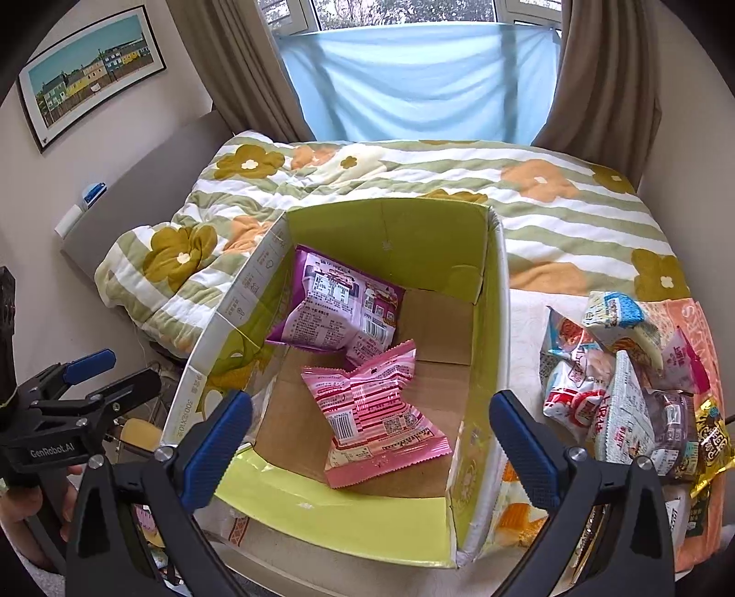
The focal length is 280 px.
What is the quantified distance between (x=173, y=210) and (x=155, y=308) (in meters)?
0.498

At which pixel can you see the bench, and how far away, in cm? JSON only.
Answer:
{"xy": [524, 322], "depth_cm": 31.3}

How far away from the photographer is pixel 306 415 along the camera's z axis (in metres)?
0.296

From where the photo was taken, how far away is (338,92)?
1123 mm

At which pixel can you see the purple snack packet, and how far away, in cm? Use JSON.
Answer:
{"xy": [338, 306], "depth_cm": 27.2}

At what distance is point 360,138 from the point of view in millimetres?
1327

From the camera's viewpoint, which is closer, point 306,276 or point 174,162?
point 306,276

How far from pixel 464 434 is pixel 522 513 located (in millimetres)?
97

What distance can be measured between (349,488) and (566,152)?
145.7cm

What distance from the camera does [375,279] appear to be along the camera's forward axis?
34.1 cm

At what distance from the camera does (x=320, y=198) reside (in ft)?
3.005

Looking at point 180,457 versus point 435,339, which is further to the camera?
point 435,339

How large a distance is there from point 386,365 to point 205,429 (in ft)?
0.630

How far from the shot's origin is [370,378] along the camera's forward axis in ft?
0.812

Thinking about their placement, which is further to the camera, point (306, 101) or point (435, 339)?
point (306, 101)

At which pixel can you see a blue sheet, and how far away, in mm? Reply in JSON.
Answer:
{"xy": [414, 83], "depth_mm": 1001}

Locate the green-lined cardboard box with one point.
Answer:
[489,299]

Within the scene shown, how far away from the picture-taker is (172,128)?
899 mm

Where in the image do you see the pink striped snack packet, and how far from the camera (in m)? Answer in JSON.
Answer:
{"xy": [375, 413], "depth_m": 0.227}

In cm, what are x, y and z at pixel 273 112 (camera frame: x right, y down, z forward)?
(-47.4, -102.5, 111.1)

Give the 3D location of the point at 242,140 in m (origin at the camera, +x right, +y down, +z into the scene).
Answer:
(-0.582, -0.809, 1.048)

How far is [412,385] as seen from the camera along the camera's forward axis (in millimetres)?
292
